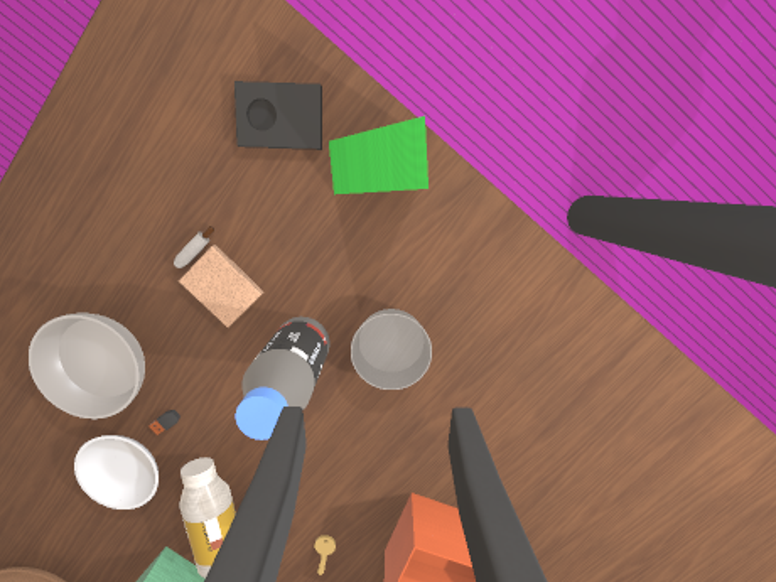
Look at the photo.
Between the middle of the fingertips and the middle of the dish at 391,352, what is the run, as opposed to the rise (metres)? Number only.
0.09
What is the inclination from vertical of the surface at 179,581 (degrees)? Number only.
0
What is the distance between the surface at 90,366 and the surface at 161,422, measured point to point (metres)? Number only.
0.08
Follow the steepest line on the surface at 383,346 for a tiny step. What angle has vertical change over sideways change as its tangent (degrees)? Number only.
0
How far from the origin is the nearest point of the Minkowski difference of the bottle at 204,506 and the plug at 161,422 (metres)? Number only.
0.04
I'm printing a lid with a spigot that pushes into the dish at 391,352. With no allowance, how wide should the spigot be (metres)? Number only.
0.07
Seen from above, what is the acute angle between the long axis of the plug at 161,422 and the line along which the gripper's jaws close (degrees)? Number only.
36
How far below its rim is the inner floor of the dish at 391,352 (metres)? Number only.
0.03
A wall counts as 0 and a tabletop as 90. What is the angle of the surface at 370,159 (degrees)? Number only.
35
